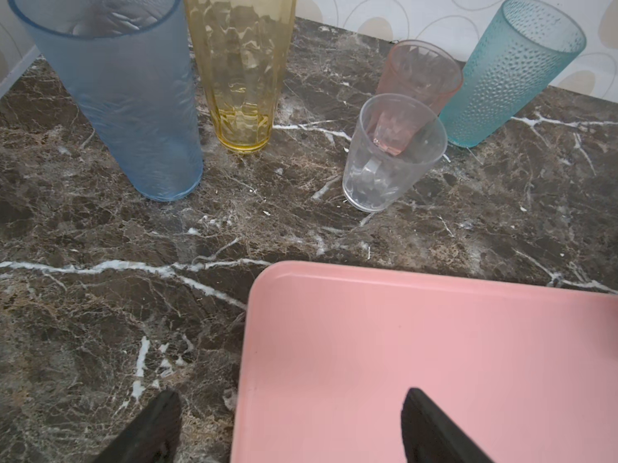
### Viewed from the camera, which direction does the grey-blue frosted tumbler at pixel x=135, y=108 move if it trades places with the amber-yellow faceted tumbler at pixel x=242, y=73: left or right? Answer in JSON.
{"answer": "right"}

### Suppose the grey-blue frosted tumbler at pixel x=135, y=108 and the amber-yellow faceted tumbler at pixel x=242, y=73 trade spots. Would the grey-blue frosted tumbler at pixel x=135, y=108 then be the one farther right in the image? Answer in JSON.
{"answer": "yes"}

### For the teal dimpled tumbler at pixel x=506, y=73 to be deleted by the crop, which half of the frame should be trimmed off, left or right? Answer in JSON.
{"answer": "right"}

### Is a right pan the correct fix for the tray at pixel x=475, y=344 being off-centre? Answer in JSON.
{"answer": "yes"}

